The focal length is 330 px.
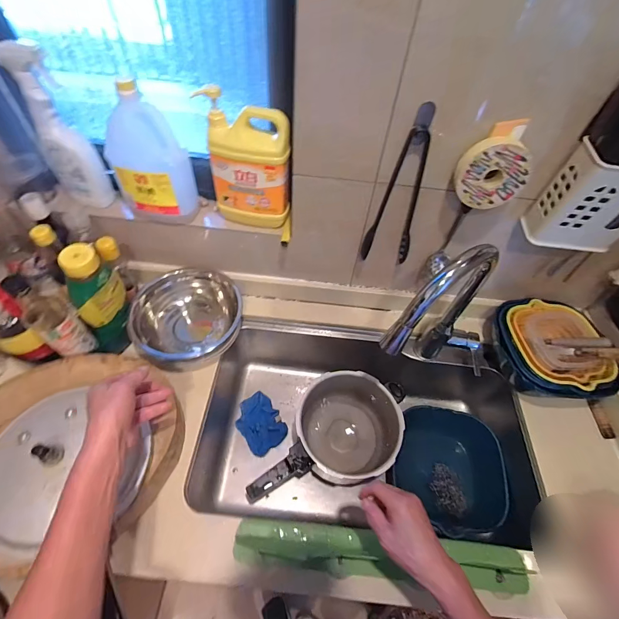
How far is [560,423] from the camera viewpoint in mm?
729

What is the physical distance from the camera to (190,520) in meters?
0.57

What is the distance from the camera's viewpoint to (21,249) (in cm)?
68.5

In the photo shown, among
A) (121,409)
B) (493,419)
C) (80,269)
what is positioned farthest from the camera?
(493,419)

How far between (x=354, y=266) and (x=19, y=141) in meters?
0.75

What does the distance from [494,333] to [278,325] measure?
506mm

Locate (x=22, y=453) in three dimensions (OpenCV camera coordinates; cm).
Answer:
(-43.2, 21.6, 50.0)

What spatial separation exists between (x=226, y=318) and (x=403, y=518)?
1.710ft

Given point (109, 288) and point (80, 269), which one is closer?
point (80, 269)

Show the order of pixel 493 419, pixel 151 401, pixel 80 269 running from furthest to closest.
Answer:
1. pixel 493 419
2. pixel 80 269
3. pixel 151 401

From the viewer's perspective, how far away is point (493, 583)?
0.54 meters

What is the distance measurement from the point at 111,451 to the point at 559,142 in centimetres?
76.5

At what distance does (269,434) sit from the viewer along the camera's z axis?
0.83m

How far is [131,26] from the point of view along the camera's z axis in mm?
649

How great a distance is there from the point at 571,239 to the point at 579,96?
21.4 centimetres

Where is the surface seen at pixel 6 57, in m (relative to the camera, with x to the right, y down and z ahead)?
(-0.463, -0.386, 0.509)

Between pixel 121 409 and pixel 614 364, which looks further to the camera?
pixel 614 364

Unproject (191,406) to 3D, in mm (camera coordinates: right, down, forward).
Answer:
(-243, 200, 688)

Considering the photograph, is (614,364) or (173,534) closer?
(173,534)

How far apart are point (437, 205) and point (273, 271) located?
1.252ft

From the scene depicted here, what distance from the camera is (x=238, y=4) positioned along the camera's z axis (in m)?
0.51

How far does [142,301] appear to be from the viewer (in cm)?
68.0

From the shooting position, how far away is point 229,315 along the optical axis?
75.9 cm
